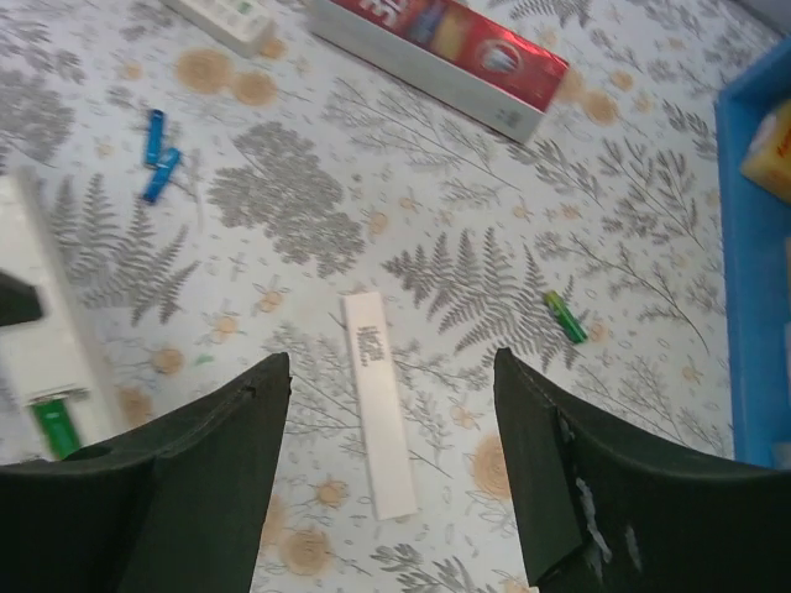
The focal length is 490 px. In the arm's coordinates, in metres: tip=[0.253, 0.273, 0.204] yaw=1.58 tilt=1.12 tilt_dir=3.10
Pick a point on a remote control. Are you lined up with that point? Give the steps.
Remote control: pixel (240, 24)
Where the gripper would land if lowered vertically: (364, 396)
Error right in the image ≈ -0.099 m
Error up in the image ≈ 0.270 m
Image right, in the arm's axes = (cos(yaw), sin(yaw)) = (cos(1.58), sin(1.58)) = (-0.009, 1.000)
Image up, in the arm's axes = (-sin(yaw), cos(yaw)) = (-1.000, -0.009)
Move = error right × image right + error up × image up = -0.099 × (-0.009, 1.000) + 0.270 × (-1.000, -0.009) = (-0.269, -0.101) m
Target = tip + move = (0.253, 0.273) + (-0.269, -0.101) = (-0.016, 0.172) m
Distance to move = √((-0.269)² + (-0.101)²) = 0.287 m
Lined up (within 0.02 m)? 0.287 ≥ 0.02, so no
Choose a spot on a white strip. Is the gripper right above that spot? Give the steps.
White strip: pixel (388, 468)
Where the gripper would land if lowered vertically: (364, 396)
Error right in the image ≈ 0.018 m
Error up in the image ≈ -0.047 m
Image right, in the arm's axes = (cos(yaw), sin(yaw)) = (cos(1.58), sin(1.58)) = (-0.009, 1.000)
Image up, in the arm's axes = (-sin(yaw), cos(yaw)) = (-1.000, -0.009)
Move = error right × image right + error up × image up = 0.018 × (-0.009, 1.000) + (-0.047) × (-1.000, -0.009) = (0.047, 0.018) m
Target = tip + move = (0.253, 0.273) + (0.047, 0.018) = (0.300, 0.291) m
Distance to move = √(0.047² + 0.018²) = 0.050 m
Lined up (within 0.02 m)? 0.050 ≥ 0.02, so no
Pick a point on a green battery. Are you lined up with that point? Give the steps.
Green battery: pixel (556, 303)
Where the gripper would land if lowered vertically: (364, 396)
Error right in the image ≈ 0.140 m
Error up in the image ≈ 0.068 m
Image right, in the arm's axes = (cos(yaw), sin(yaw)) = (cos(1.58), sin(1.58)) = (-0.009, 1.000)
Image up, in the arm's axes = (-sin(yaw), cos(yaw)) = (-1.000, -0.009)
Move = error right × image right + error up × image up = 0.140 × (-0.009, 1.000) + 0.068 × (-1.000, -0.009) = (-0.069, 0.139) m
Target = tip + move = (0.253, 0.273) + (-0.069, 0.139) = (0.184, 0.412) m
Distance to move = √((-0.069)² + 0.139²) = 0.155 m
Lined up (within 0.02 m)? 0.155 ≥ 0.02, so no
